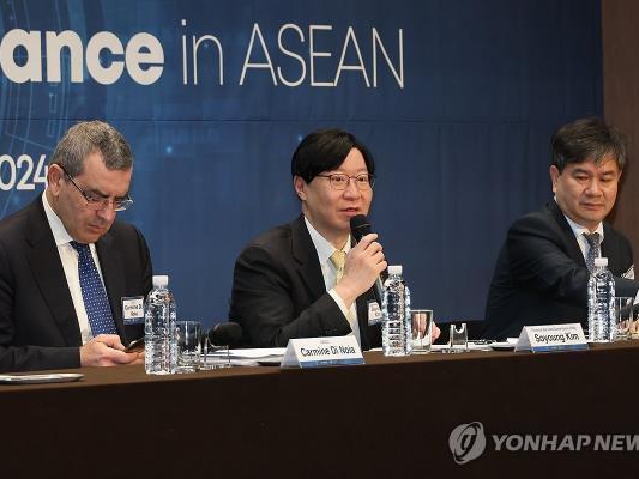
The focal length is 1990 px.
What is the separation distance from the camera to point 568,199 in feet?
23.4

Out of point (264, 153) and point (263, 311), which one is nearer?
point (263, 311)

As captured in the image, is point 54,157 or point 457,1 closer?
point 54,157

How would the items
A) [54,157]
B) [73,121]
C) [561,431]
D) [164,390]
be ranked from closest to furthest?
[164,390] < [561,431] < [54,157] < [73,121]

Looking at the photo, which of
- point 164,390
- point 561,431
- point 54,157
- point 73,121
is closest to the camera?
point 164,390

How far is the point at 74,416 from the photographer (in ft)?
12.8

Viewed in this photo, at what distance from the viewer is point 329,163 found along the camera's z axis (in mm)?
6523

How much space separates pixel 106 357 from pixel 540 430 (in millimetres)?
1138

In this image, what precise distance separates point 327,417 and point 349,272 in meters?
1.69

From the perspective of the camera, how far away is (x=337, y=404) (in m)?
4.38

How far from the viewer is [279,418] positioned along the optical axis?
168 inches

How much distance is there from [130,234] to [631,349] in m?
2.05

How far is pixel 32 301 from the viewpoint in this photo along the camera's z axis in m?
5.81

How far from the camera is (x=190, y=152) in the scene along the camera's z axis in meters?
8.60

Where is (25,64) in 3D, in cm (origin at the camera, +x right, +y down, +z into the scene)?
(-118, -71, 803)

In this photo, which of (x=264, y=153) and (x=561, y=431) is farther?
(x=264, y=153)

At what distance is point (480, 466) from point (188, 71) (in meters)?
4.21

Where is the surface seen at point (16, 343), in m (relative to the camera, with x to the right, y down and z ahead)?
(-0.88, 0.30, 5.81)

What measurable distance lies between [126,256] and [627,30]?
4316 mm

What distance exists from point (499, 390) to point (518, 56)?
5093 mm

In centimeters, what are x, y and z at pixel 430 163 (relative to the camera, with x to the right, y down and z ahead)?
(52, -36, 938)

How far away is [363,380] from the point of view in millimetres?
4423

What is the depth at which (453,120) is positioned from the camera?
30.9 feet
